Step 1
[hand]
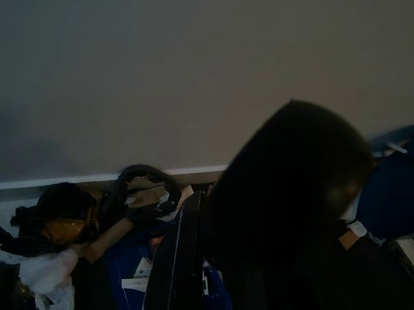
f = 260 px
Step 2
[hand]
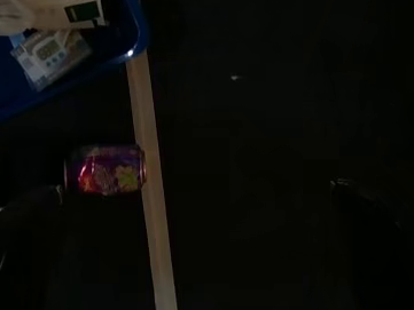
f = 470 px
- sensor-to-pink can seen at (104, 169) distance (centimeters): 52
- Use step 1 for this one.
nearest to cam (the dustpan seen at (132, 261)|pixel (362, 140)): pixel (362, 140)
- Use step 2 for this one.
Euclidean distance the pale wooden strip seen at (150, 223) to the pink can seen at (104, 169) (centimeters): 11
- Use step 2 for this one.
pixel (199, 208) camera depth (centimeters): 60
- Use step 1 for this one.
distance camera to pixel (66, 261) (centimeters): 54
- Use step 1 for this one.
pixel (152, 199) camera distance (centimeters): 65
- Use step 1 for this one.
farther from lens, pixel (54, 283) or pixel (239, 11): pixel (54, 283)
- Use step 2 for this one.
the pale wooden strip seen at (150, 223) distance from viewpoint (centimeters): 58
